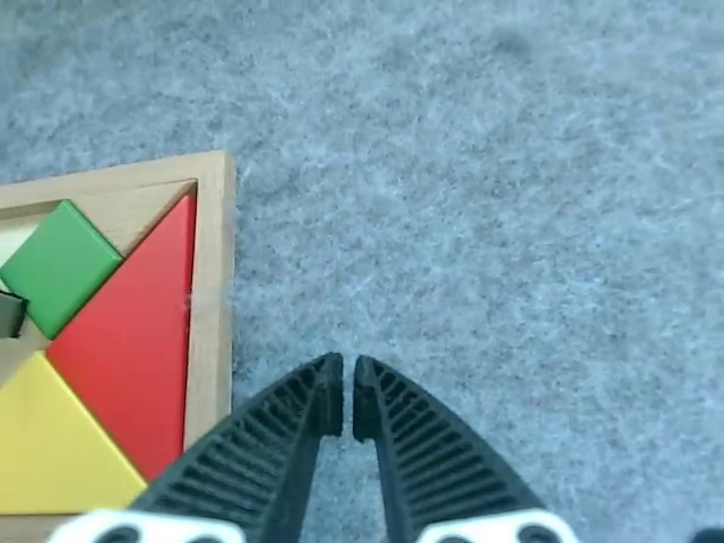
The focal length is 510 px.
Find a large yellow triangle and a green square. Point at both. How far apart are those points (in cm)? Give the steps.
Large yellow triangle: pixel (61, 466), depth ≈ 15.1 cm
Green square: pixel (57, 270), depth ≈ 17.0 cm
Difference across the image ≈ 5.9 cm
Depth difference = 17.0 − 15.1 = 1.9 cm
Straight-line distance = √(difference across the image² + depth difference²) = √(5.9² + 1.9²) = 6.2 cm
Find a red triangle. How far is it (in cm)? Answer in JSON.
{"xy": [121, 353], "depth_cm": 15.7}
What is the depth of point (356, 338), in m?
0.155
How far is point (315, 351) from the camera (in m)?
0.156
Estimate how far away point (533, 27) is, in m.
0.169
